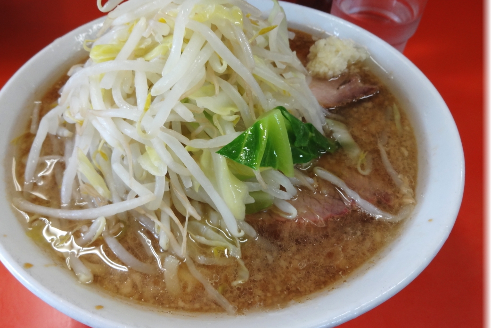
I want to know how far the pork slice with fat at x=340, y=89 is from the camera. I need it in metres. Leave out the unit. 0.239
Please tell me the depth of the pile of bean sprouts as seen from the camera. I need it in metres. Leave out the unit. 0.185
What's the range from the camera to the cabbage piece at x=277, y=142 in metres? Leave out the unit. 0.180
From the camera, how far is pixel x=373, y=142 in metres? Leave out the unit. 0.219
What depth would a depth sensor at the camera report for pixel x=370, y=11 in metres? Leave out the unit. 0.318
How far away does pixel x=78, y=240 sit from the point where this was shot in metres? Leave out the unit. 0.191
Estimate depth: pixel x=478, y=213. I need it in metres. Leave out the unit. 0.245
